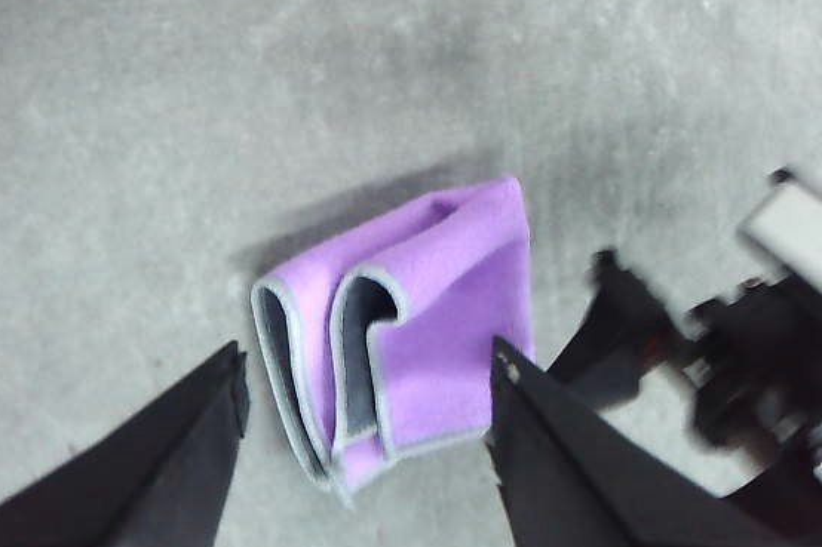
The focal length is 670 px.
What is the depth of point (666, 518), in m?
0.073
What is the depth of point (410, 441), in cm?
32.2
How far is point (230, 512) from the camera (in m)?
0.295
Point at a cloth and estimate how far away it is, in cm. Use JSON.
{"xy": [379, 320], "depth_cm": 29.6}
